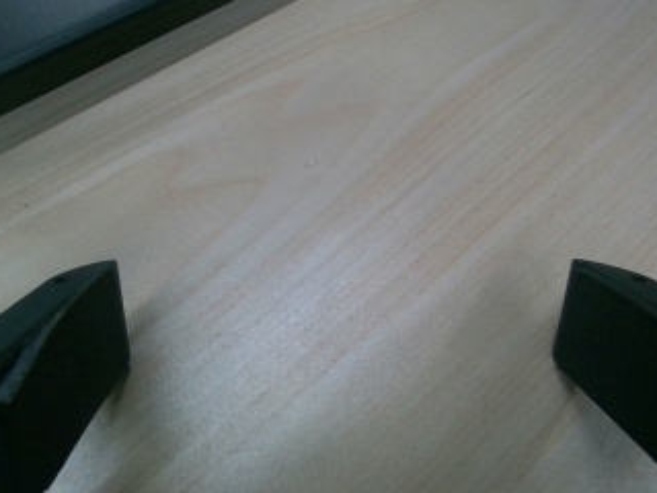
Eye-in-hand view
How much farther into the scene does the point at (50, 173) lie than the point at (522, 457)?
2.8 centimeters.
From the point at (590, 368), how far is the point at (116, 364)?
8.7 centimeters.
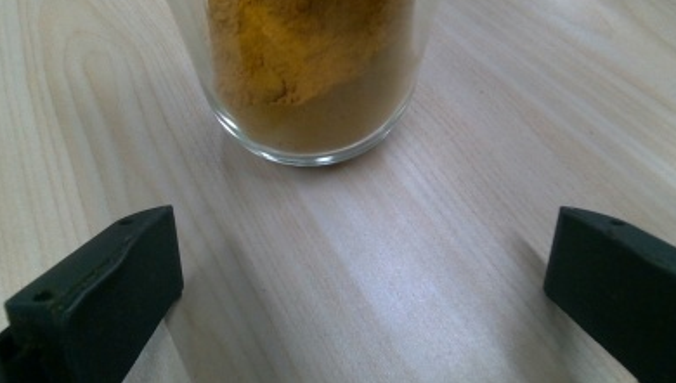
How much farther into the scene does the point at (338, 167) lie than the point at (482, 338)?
2.7 centimeters.
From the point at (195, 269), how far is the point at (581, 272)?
10.5 centimeters.
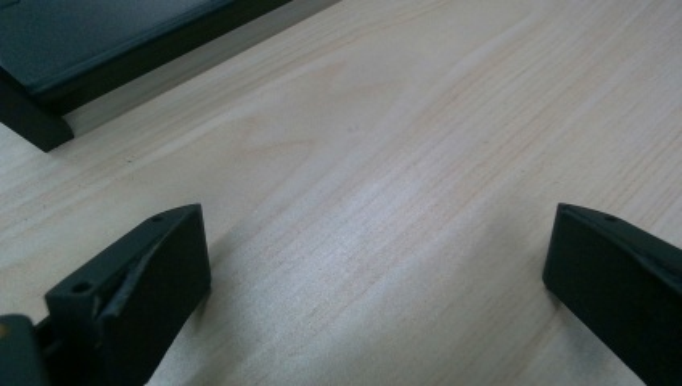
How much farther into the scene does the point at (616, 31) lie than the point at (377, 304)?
6.3 centimeters.
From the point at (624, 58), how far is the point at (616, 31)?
2.0 centimeters.
